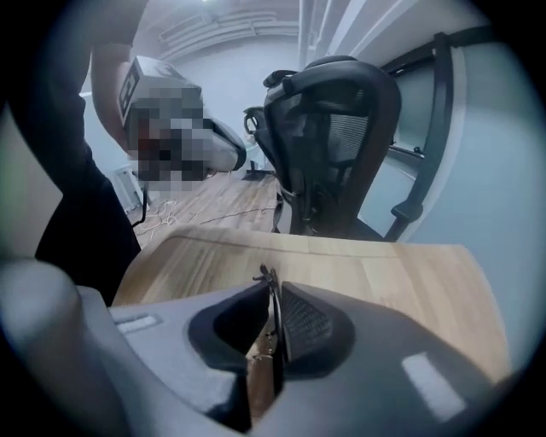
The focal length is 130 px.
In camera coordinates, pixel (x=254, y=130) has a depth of 28.6 inches.
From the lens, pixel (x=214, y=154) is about 3.7 inches away.
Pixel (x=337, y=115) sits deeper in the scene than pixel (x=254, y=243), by 1.8 inches.
